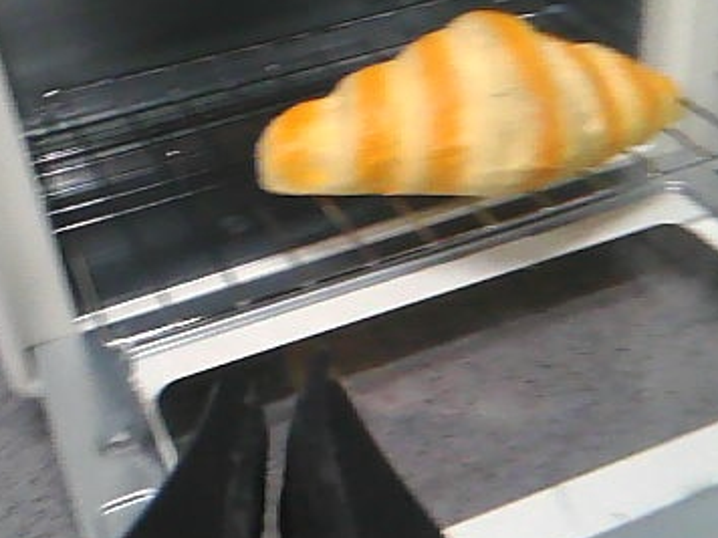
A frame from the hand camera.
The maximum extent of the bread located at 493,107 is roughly thirteen centimetres.
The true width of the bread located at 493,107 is seven centimetres.
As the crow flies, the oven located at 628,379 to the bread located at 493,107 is twelve centimetres.
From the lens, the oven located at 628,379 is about thirty-seven centimetres away.
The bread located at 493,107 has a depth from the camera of thirty-three centimetres.
